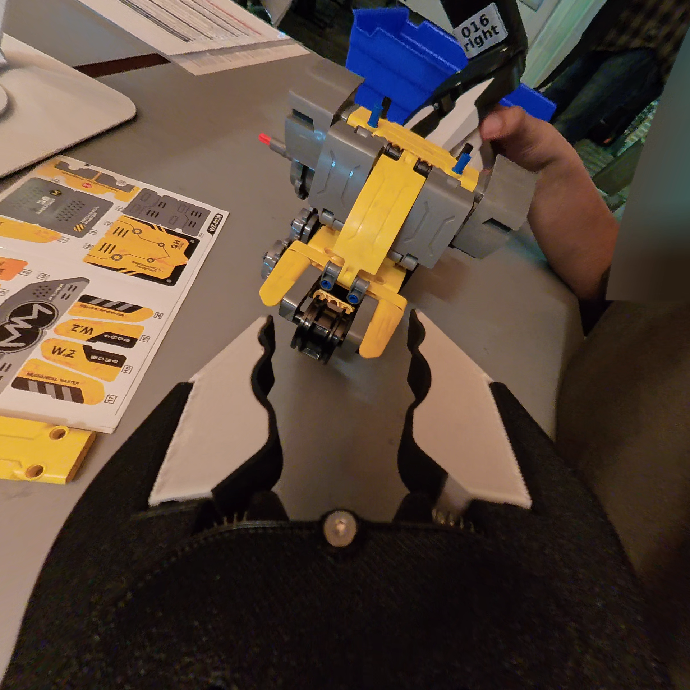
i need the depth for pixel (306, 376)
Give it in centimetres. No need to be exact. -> 20
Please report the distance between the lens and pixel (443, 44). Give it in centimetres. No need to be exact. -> 45
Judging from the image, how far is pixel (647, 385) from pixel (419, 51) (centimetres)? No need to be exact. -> 57
